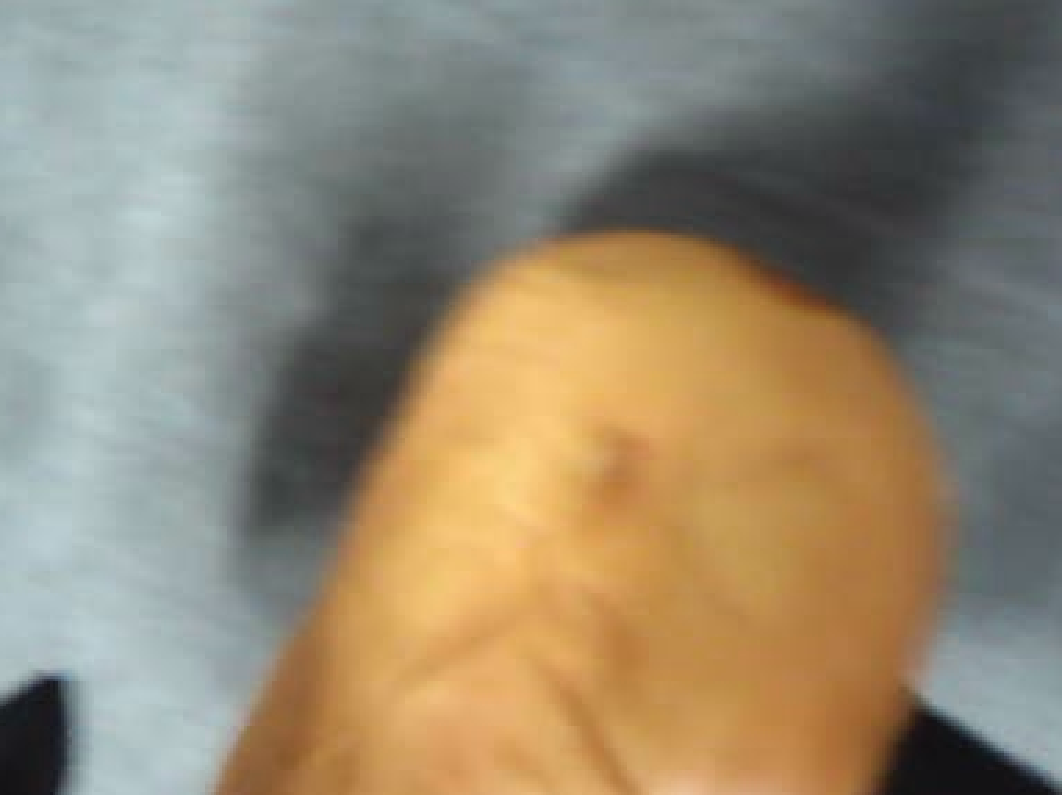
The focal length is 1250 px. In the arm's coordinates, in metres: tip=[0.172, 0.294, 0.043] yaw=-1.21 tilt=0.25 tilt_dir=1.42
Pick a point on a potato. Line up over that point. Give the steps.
Potato: pixel (553, 768)
Going straight down, the gripper lands at: (459, 712)
Error right in the image ≈ 0.013 m
Error up in the image ≈ 0.011 m (measured in the arm's xy plane; from this camera angle, the point appears below the landing spot)
Image right, in the arm's axes = (cos(yaw), sin(yaw)) = (cos(-1.21), sin(-1.21)) = (0.353, -0.936)
Image up, in the arm's axes = (-sin(yaw), cos(yaw)) = (0.936, 0.353)
Move = error right × image right + error up × image up = 0.013 × (0.353, -0.936) + 0.011 × (0.936, 0.353) = (0.015, -0.008) m
Target = tip + move = (0.172, 0.294) + (0.015, -0.008) = (0.187, 0.286) m
Distance to move = √(0.015² + (-0.008)²) = 0.017 m
Lined up before moving (within 0.02 m)? 0.017 < 0.02, so yes
